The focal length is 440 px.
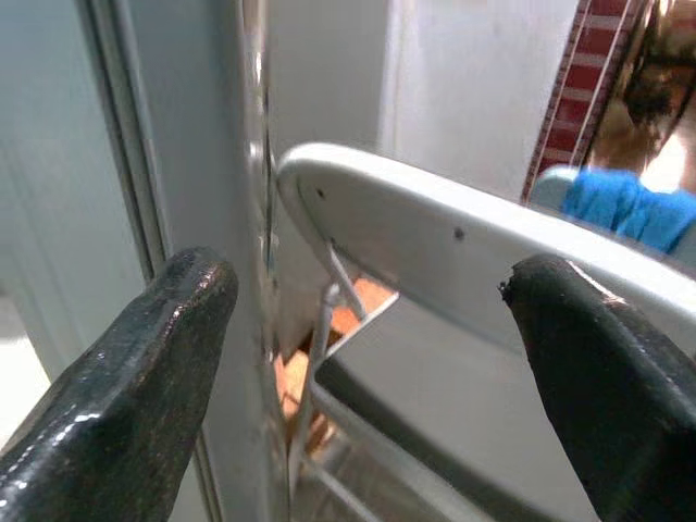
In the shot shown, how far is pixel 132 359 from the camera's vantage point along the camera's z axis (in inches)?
2.42

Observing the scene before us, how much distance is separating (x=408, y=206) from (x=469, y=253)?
0.05m

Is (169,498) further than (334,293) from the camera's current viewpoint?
No

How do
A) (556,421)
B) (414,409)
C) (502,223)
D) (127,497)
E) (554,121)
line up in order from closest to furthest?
(127,497), (556,421), (502,223), (414,409), (554,121)

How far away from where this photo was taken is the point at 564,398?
0.267 feet

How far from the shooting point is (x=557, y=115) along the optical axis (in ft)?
2.35

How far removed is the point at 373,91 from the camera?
838mm

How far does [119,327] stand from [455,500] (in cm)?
44.0

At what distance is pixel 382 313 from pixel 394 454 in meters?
0.20

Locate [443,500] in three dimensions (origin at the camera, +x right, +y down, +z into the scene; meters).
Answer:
(0.091, 0.237, 0.425)

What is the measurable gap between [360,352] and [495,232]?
370 millimetres

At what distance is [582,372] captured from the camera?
0.07 metres

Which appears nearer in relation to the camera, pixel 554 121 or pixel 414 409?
pixel 414 409

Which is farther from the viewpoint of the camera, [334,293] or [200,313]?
[334,293]

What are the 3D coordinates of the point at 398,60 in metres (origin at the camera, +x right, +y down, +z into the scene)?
(0.092, -0.362, 0.814)

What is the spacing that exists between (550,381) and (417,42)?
2.666 ft

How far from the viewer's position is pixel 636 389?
0.06 metres

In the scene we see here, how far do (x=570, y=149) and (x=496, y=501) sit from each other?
1.839 ft

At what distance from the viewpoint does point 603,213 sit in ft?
1.77

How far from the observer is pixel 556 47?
679 mm

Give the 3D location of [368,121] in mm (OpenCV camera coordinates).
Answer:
(38, -265, 867)

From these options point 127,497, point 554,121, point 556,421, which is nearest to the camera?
point 127,497

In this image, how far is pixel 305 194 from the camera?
0.39 metres
